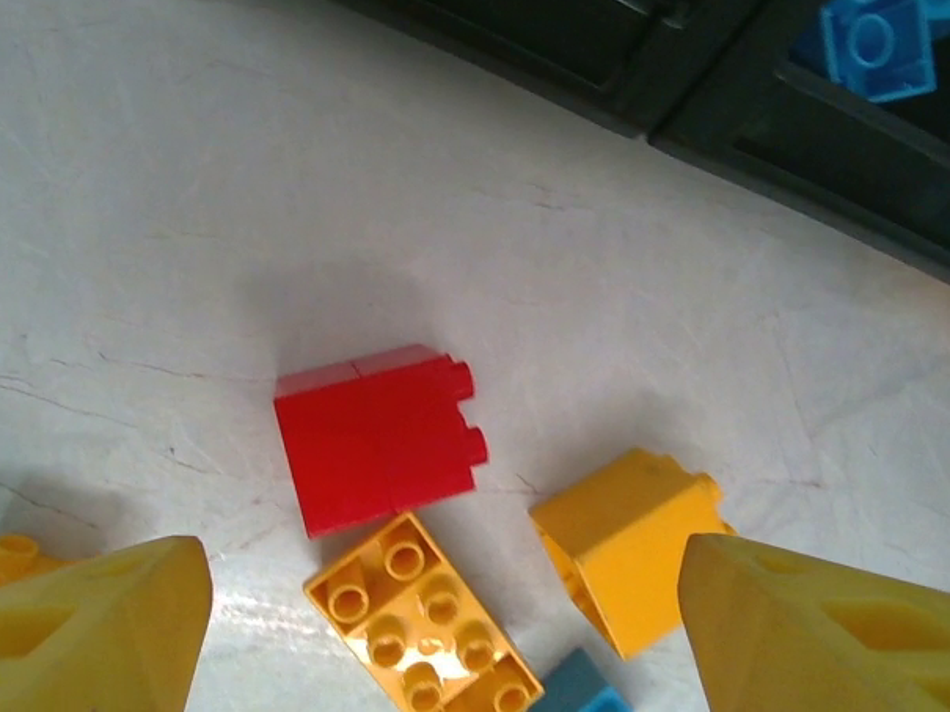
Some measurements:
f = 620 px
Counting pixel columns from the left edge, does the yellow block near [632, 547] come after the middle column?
yes
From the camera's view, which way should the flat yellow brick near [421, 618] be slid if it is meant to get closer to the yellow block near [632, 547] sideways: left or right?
right
